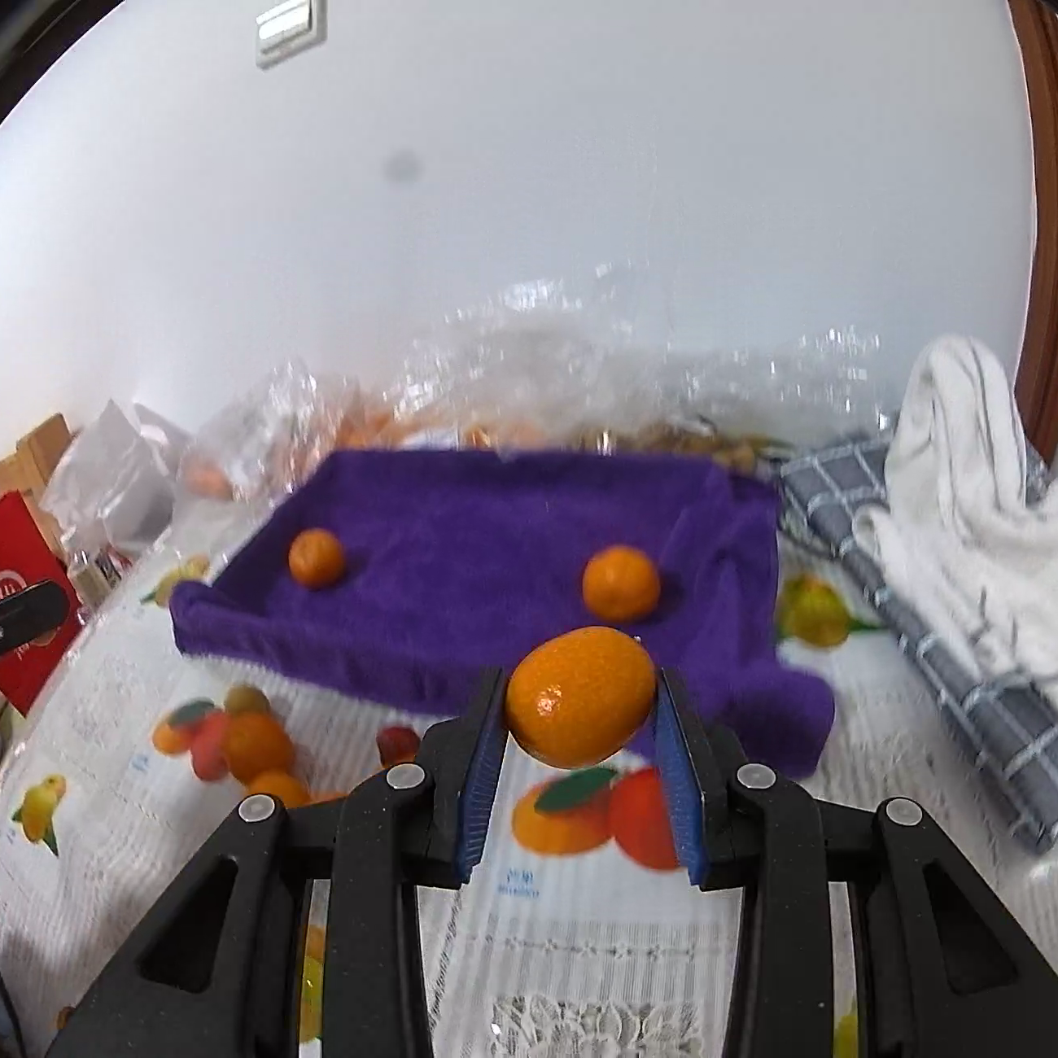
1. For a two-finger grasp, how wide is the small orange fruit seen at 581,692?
About 0.035 m, judging by the image.
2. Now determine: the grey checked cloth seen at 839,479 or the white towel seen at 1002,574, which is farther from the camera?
The grey checked cloth is more distant.
